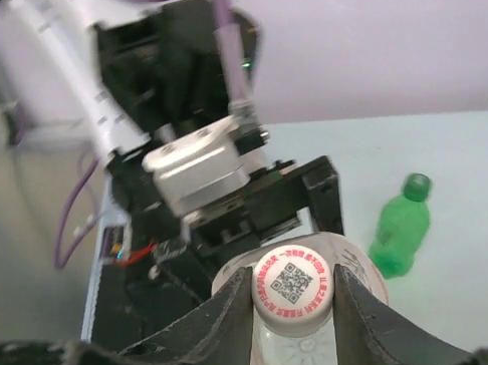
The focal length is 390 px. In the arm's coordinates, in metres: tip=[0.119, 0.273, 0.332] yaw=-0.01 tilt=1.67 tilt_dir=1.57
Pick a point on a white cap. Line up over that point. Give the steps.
White cap: pixel (293, 282)
Spot straight below the gripper: (293, 273)
Error right in the image: about 0.000 m
Error up in the image: about -0.012 m
Image right, in the arm's axes = (cos(yaw), sin(yaw)) = (cos(-0.01), sin(-0.01)) = (1.000, -0.010)
Image up, in the arm's axes = (-sin(yaw), cos(yaw)) = (0.010, 1.000)
Move = error right * image right + error up * image up = 0.000 * (1.000, -0.010) + (-0.012) * (0.010, 1.000) = (0.000, -0.012) m
Goal = tip + move = (0.119, 0.273) + (0.000, -0.012) = (0.119, 0.261) m
Distance to move = sqrt(0.000^2 + (-0.012)^2) = 0.012 m
Lined up to begin with (within 0.02 m)? 0.012 < 0.02, so yes
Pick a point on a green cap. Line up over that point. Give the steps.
Green cap: pixel (418, 184)
Spot straight below the gripper: (293, 273)
Error right in the image: about 0.142 m
Error up in the image: about 0.250 m
Image right, in the arm's axes = (cos(yaw), sin(yaw)) = (cos(-0.01), sin(-0.01)) = (1.000, -0.010)
Image up, in the arm's axes = (-sin(yaw), cos(yaw)) = (0.010, 1.000)
Move = error right * image right + error up * image up = 0.142 * (1.000, -0.010) + 0.250 * (0.010, 1.000) = (0.144, 0.249) m
Goal = tip + move = (0.119, 0.273) + (0.144, 0.249) = (0.263, 0.522) m
Distance to move = sqrt(0.144^2 + 0.249^2) = 0.288 m
Lined up to begin with (within 0.02 m)? 0.288 >= 0.02, so no
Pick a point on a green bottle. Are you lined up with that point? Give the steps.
Green bottle: pixel (405, 219)
Spot straight below the gripper: (293, 273)
Error right in the image: about 0.136 m
Error up in the image: about 0.240 m
Image right, in the arm's axes = (cos(yaw), sin(yaw)) = (cos(-0.01), sin(-0.01)) = (1.000, -0.010)
Image up, in the arm's axes = (-sin(yaw), cos(yaw)) = (0.010, 1.000)
Move = error right * image right + error up * image up = 0.136 * (1.000, -0.010) + 0.240 * (0.010, 1.000) = (0.138, 0.239) m
Goal = tip + move = (0.119, 0.273) + (0.138, 0.239) = (0.257, 0.512) m
Distance to move = sqrt(0.138^2 + 0.239^2) = 0.276 m
Lined up (within 0.02 m)? 0.276 >= 0.02, so no
